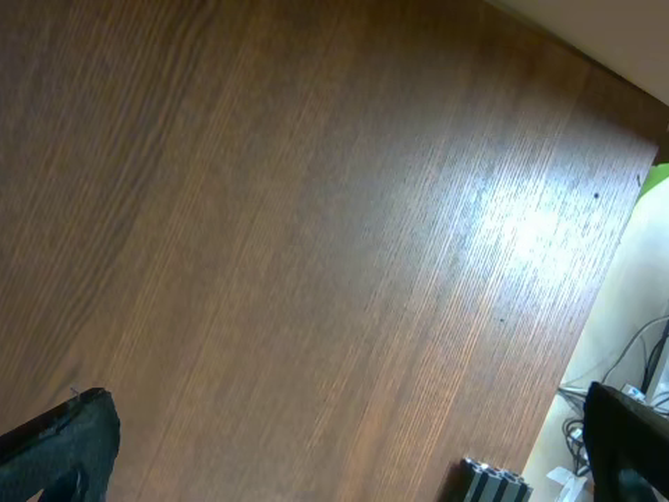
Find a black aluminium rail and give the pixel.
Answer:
[492,484]

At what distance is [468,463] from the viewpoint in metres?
0.389

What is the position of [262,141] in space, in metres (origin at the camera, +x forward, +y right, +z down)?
(0.340, -0.054, -0.082)

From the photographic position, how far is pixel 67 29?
0.308m

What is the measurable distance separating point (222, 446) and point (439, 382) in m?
0.185

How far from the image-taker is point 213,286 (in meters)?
0.342

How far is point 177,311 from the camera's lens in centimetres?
33.8

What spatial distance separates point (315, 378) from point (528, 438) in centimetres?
20.5

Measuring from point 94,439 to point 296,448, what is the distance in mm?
310

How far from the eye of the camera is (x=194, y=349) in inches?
13.51

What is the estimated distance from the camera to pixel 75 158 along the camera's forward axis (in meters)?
0.316

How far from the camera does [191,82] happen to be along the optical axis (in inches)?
12.85

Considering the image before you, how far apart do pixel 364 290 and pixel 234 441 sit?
15.6cm

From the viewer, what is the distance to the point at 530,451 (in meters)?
0.405

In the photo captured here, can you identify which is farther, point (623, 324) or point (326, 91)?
point (623, 324)

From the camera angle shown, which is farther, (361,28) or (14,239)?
(361,28)

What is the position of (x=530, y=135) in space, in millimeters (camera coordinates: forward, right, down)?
(381, 166, -97)

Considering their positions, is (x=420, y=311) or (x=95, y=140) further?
(x=420, y=311)
